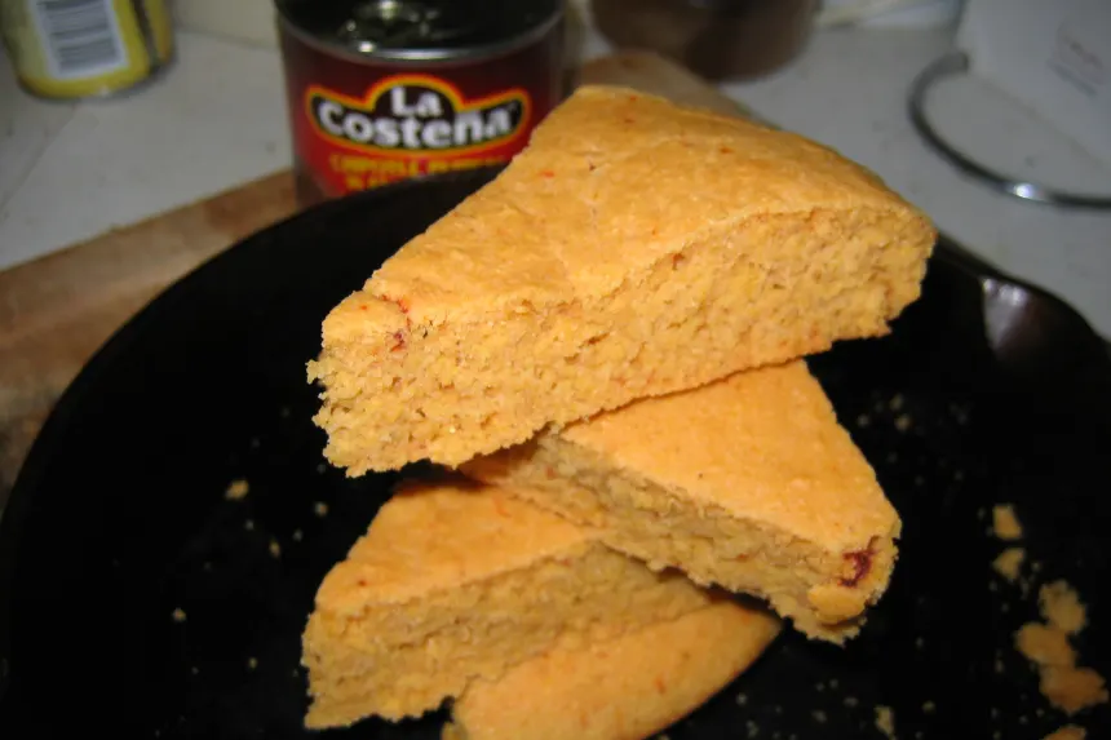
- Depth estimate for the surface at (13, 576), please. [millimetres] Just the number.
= 271
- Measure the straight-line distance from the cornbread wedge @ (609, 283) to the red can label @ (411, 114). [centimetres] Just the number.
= 7.9
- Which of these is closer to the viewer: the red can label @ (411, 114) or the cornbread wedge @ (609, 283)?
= cornbread wedge
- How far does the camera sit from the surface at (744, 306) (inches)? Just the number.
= 12.2
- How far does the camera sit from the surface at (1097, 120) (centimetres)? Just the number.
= 45.7
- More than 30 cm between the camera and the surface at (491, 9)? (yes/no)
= yes
